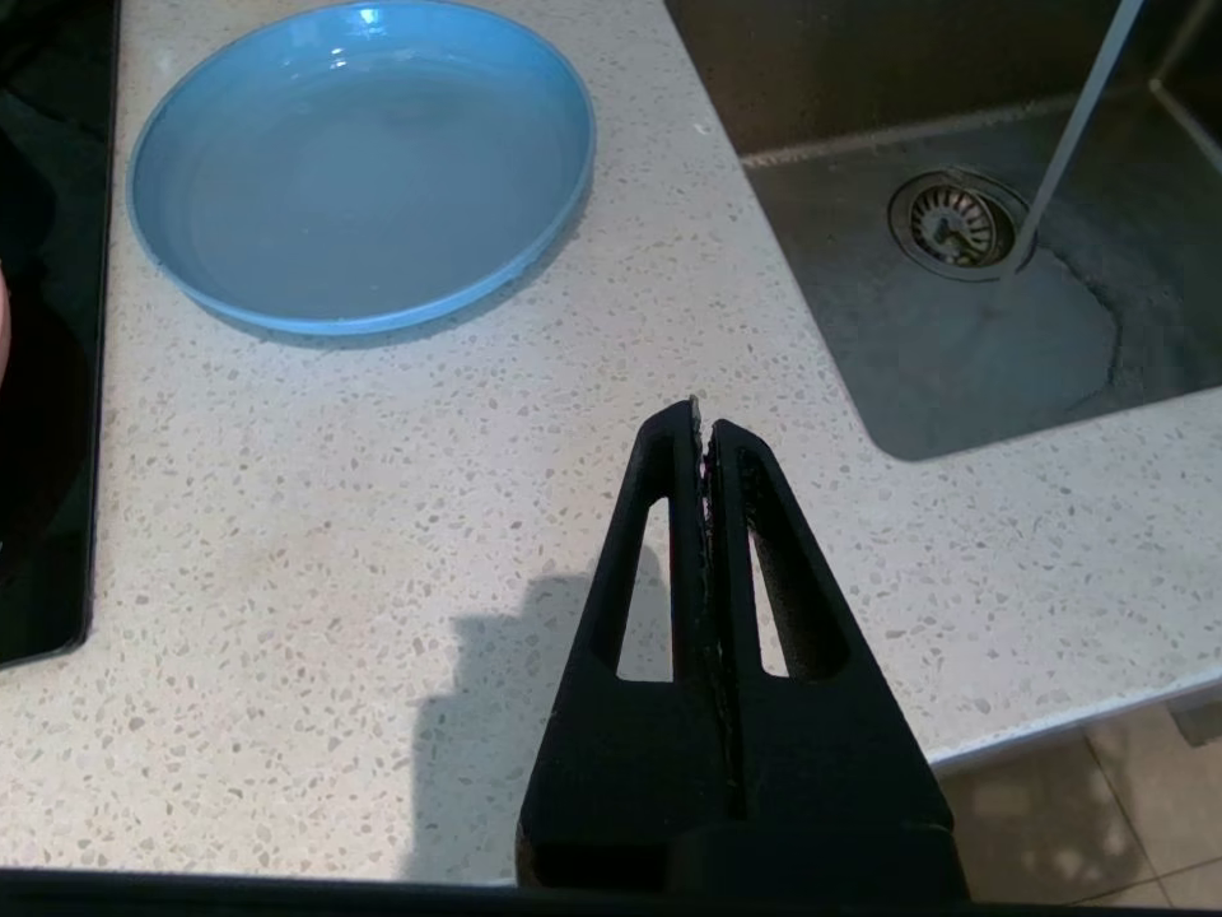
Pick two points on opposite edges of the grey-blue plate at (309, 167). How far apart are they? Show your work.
Physical size ≈ 19.8 cm
Opposite edges: (131, 167), (591, 167)
Size in pixels = 591 - 131 = 460 px
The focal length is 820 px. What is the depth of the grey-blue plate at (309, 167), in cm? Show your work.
Distance = focal length · physical size / size in pixels = 820 · 19.8 / 460 = 35.3 cm
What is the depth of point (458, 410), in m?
0.329
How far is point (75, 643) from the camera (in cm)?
28.2
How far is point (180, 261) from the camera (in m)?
0.334
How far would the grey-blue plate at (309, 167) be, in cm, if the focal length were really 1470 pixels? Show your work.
Distance = focal length · physical size / size in pixels = 1470 · 19.8 / 460 = 63.3 cm
